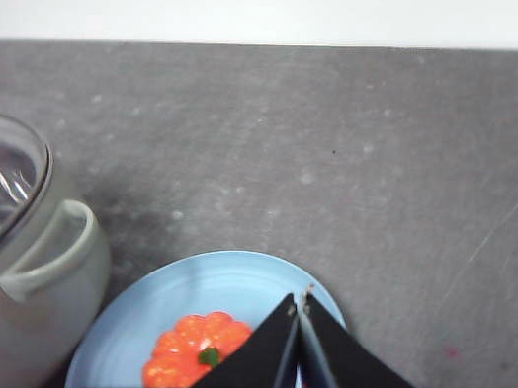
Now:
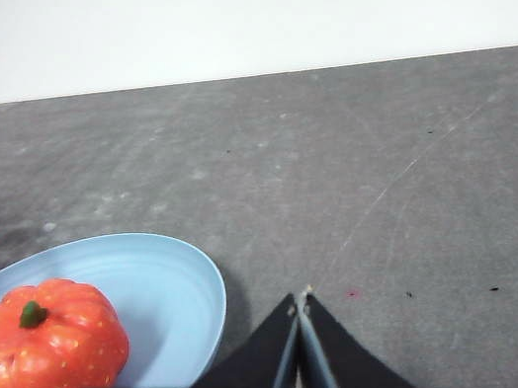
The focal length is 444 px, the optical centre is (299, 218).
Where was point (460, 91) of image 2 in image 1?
out of view
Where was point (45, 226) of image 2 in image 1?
[173, 214]
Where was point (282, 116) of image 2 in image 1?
[386, 112]
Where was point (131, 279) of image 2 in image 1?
[257, 294]
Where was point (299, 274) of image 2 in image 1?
[403, 320]
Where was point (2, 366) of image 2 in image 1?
out of view
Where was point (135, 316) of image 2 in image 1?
hidden
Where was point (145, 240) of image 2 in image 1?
[271, 261]
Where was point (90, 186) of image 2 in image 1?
[207, 171]
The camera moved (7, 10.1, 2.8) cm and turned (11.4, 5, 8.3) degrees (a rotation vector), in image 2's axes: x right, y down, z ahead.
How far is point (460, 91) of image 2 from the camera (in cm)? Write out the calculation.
Same point in image 1: out of view, so can't triangulate
Depth ≈ 56.5 cm
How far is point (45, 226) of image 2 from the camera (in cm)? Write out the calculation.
Same point in image 1: (173, 214)
Lens distortion: small
With the camera's turn undone = (173, 214) rotated by (-11.4, -5, -8.3) degrees = (134, 327)
Shift in y = 327 − 226 = 101 px
Pixels from centre = 327 − 218 = 109 px
Depth = (focal length × move down − pixels from centre × move ahead) / shift = (444 × 10.1 − 109 × 2.8) / 101 = (4484.4 − 305.2) / 101 = 4179.2 / 101 = 41.4 cm
